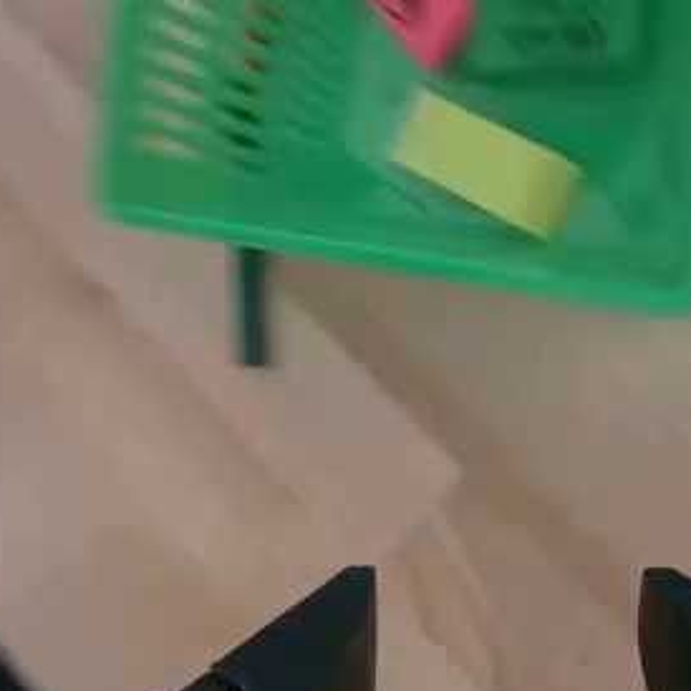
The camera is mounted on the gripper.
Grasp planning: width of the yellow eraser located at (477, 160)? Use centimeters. 2.0 centimeters
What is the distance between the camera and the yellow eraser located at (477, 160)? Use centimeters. 21.3 centimeters
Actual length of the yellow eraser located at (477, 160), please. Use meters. 0.050 meters
